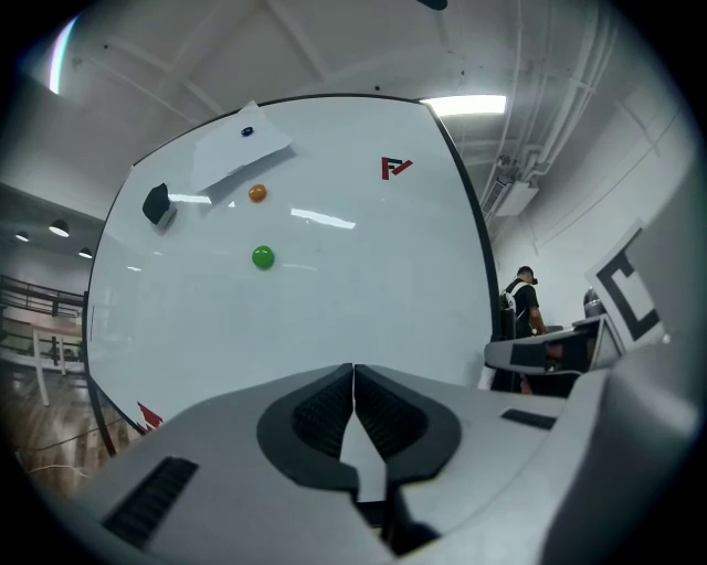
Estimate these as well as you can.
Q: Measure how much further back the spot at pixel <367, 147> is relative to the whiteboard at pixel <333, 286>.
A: 5.2 cm
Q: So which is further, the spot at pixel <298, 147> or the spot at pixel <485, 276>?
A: The spot at pixel <298, 147>
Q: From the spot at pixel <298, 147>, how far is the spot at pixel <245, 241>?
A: 21.0 cm
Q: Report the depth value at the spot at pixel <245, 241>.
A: 22.0 cm
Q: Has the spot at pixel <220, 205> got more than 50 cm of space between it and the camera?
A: No
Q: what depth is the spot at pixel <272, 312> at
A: 20.2 cm
